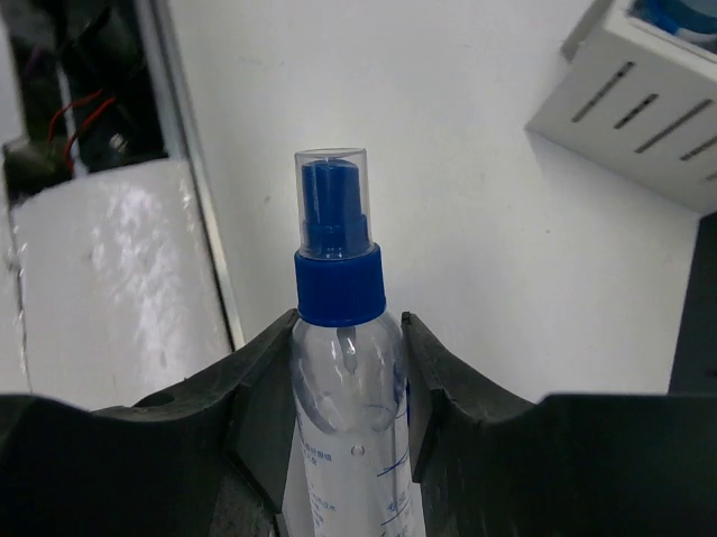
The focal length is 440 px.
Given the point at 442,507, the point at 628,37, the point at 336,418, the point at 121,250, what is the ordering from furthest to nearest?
1. the point at 121,250
2. the point at 628,37
3. the point at 336,418
4. the point at 442,507

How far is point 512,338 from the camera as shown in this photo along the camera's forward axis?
0.365 m

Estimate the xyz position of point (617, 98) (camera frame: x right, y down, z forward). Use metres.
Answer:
(0.204, -0.134, 0.338)

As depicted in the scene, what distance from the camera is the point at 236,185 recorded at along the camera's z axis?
1.260 feet

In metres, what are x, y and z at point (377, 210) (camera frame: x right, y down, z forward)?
(0.017, -0.051, 0.386)

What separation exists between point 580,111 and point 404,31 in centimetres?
18.9

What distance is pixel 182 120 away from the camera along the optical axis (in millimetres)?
395

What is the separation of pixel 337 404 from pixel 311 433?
0.042 ft

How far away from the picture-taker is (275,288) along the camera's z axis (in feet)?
1.192

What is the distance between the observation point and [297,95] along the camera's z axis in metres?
0.410

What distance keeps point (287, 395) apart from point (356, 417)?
0.064ft

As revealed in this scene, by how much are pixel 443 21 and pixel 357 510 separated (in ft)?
1.510

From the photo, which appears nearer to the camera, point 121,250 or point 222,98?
point 121,250

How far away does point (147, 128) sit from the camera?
385 millimetres

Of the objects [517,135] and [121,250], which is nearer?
[121,250]

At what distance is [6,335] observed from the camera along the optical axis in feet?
1.125

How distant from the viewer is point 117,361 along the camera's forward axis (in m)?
0.337

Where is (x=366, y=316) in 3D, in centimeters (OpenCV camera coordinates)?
(0.2, 1.2, 11.4)

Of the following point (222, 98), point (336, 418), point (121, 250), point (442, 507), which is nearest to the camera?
point (442, 507)

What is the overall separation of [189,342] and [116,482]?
12.52 inches

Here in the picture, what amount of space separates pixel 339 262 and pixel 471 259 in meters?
0.293

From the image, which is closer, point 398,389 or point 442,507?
point 442,507

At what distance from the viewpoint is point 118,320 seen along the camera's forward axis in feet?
1.130
